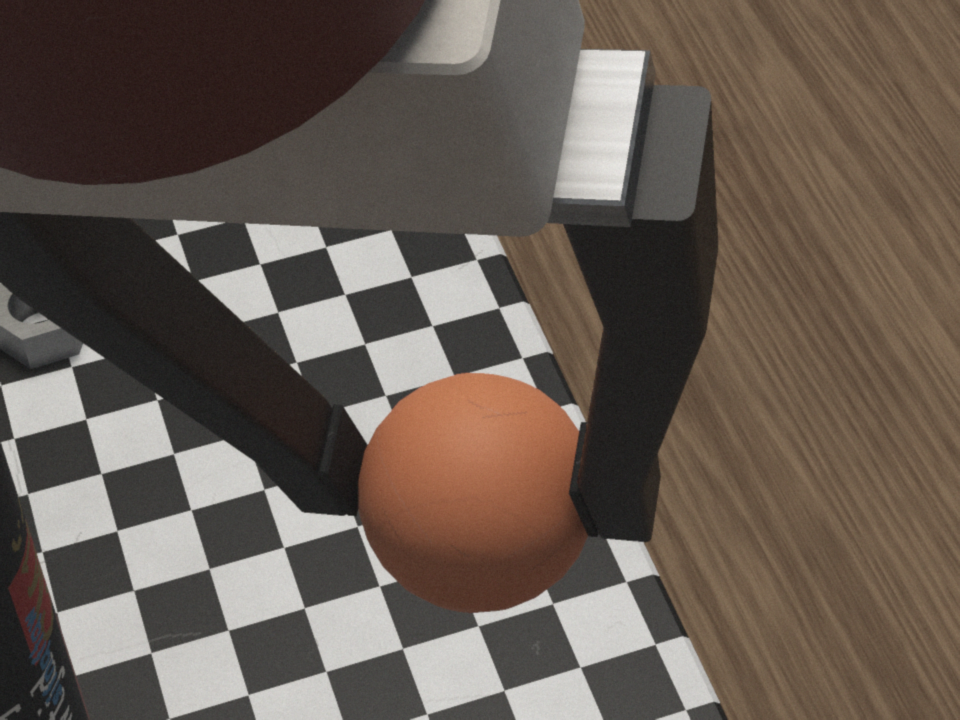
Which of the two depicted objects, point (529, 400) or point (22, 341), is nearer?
point (529, 400)

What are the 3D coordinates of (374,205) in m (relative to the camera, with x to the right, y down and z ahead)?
(-0.013, -0.018, 0.250)

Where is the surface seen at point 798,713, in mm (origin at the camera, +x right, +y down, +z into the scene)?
(188, 208, 1240)

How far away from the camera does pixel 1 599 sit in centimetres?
46.0

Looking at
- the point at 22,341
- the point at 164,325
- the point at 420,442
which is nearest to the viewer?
the point at 164,325

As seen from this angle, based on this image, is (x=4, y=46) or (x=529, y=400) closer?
(x=4, y=46)

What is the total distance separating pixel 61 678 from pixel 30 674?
0.02 m

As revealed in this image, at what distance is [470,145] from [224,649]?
1.132ft

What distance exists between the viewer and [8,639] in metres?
0.47

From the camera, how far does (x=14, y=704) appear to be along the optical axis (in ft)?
1.59

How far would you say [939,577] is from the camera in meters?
1.30

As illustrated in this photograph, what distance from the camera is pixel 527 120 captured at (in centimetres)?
23.8

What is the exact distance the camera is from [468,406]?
0.36 m

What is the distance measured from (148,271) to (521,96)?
104mm

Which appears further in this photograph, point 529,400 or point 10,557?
point 10,557

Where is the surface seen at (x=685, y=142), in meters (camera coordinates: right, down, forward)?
(0.025, -0.027, 0.260)

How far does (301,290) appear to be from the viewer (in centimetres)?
64.0

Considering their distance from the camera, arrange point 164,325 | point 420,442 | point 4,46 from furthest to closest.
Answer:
1. point 420,442
2. point 164,325
3. point 4,46

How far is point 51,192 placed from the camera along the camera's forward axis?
26.2 centimetres

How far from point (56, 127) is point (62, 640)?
314 mm

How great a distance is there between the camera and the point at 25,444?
0.60 m

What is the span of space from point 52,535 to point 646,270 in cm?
34.8

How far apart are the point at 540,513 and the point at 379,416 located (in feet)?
0.82
